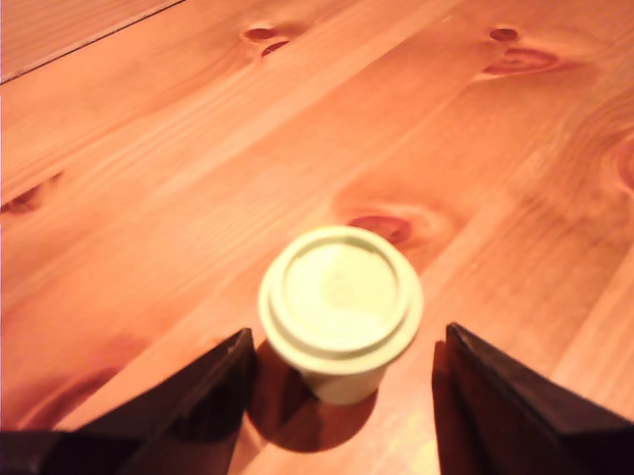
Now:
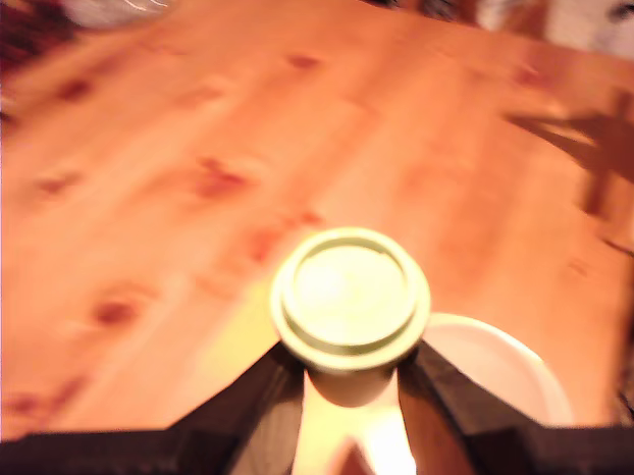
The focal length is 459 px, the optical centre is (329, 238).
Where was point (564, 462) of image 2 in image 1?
on the gripper
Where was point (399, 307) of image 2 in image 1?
moved
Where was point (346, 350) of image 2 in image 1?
moved
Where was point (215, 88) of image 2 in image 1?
out of view
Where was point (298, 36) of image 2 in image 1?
out of view
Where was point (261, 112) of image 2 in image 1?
out of view
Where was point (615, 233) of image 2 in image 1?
out of view
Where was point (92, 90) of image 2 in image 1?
out of view
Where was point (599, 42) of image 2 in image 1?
out of view
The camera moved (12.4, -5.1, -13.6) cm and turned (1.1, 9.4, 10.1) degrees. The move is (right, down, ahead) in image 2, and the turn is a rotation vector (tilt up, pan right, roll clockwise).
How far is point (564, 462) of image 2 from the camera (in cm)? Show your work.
Match in image 1: it moves with the camera, so can't triangulate
Depth by eye ≈ 5.4 cm
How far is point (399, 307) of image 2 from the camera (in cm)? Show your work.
Match in image 1: it moved, so can't triangulate
Depth by eye ≈ 10.1 cm
